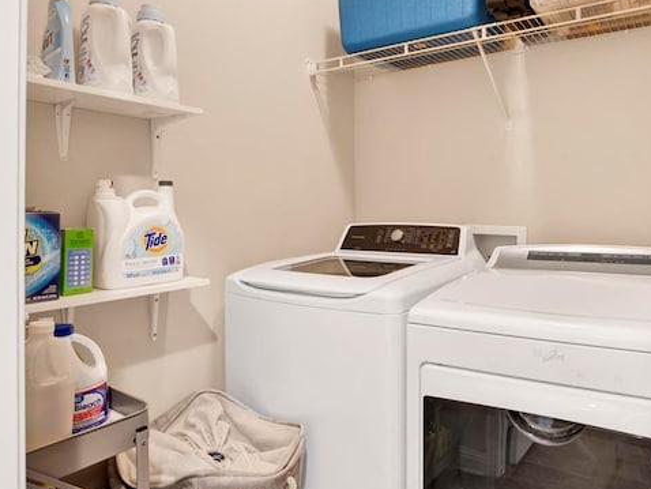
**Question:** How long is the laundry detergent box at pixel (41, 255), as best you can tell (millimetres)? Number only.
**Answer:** 220

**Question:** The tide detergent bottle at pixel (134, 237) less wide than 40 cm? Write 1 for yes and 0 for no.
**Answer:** 1

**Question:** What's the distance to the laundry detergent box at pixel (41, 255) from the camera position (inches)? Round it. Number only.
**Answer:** 57

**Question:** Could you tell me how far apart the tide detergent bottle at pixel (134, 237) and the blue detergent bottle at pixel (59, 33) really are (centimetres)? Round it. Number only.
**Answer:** 55

